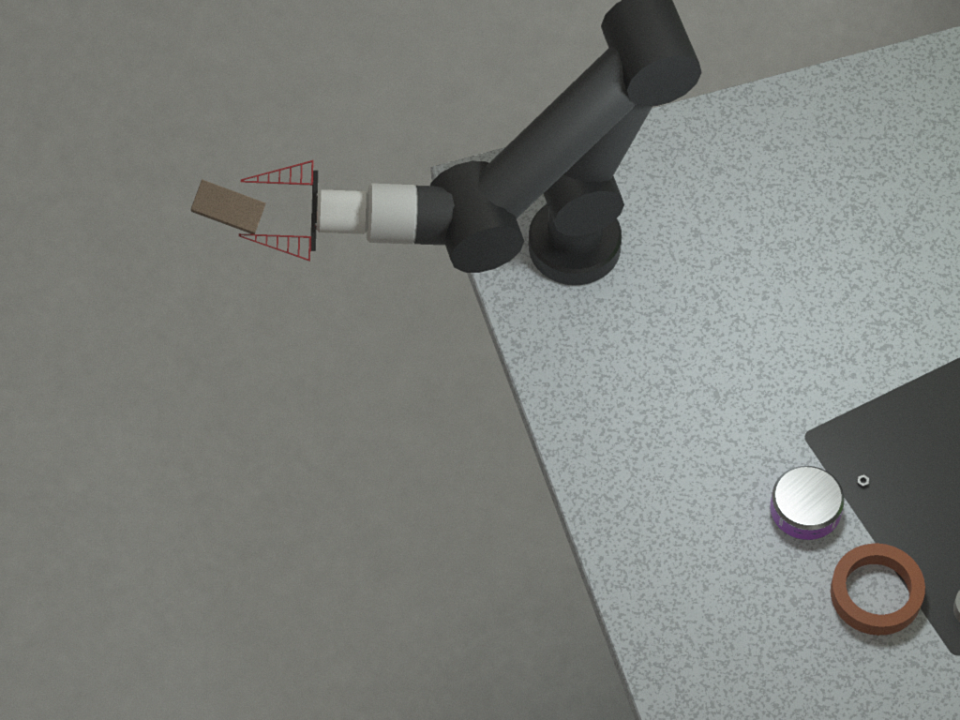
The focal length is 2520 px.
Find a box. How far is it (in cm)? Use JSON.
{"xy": [228, 206], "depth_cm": 287.1}
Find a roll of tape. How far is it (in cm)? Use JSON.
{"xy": [887, 560], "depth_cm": 294.2}
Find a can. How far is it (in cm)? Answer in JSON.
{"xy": [806, 502], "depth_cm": 296.1}
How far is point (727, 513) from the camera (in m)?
2.994
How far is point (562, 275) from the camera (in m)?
3.140
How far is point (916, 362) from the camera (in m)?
3.098
